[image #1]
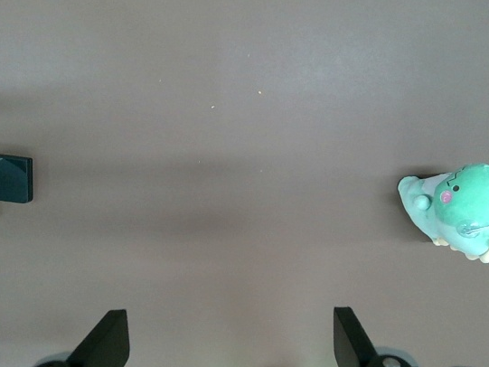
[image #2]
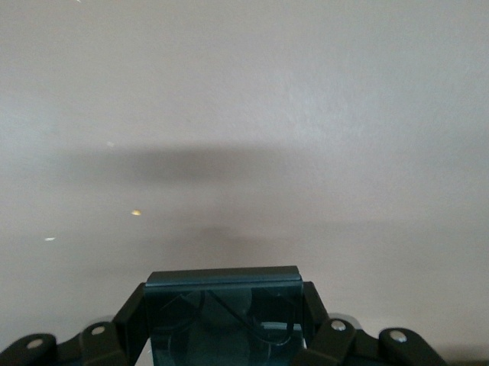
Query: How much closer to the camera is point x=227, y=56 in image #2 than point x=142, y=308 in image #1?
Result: 45.1 cm
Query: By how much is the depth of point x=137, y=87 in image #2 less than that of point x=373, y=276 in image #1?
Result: 40.0 cm
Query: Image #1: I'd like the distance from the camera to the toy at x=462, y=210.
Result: 44.2 cm
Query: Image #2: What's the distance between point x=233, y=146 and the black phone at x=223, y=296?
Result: 14.0 cm
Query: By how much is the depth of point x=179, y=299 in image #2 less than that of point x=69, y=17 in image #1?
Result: 45.5 cm
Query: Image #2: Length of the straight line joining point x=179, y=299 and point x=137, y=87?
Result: 18.0 cm
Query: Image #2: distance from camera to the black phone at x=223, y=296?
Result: 12.8 cm
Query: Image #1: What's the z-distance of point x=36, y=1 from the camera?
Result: 58.2 cm
